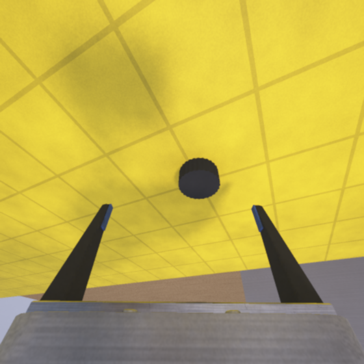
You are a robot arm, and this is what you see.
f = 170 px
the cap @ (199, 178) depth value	13cm
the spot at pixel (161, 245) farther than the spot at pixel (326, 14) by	17cm
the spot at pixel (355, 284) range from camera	103cm
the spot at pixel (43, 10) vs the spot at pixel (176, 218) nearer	The spot at pixel (43, 10)
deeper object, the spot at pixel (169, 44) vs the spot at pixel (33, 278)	The spot at pixel (33, 278)
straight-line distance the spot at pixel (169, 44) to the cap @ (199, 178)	8cm
